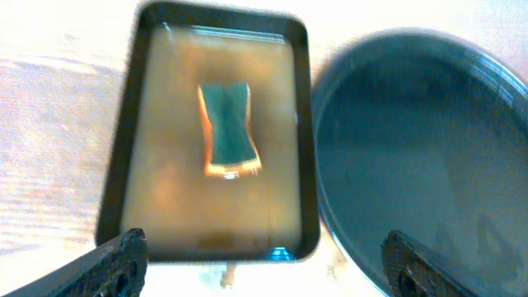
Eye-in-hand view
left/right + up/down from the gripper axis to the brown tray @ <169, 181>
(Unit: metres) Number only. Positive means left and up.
[0.096, -0.074]
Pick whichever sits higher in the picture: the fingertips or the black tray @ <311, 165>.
the black tray @ <311, 165>
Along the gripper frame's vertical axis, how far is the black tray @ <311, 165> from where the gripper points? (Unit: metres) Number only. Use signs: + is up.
-0.059
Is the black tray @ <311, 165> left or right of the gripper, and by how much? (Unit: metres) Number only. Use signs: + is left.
-0.045
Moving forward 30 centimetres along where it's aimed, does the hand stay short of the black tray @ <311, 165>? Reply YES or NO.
NO
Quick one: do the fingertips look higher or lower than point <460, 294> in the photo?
higher
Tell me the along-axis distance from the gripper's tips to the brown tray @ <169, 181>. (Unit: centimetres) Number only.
15.4
